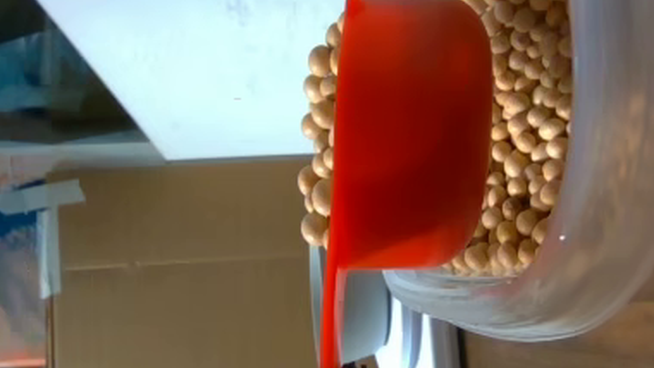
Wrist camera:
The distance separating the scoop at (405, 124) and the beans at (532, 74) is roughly 0.081 meters.
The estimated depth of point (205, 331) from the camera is 1.164 meters.
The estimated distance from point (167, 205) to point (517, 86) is 1.125 meters.
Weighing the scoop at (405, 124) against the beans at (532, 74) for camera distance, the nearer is the scoop.
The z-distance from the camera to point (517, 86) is 0.169 meters.
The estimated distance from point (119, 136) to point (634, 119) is 1.271 meters.
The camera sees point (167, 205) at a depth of 1.216 meters.
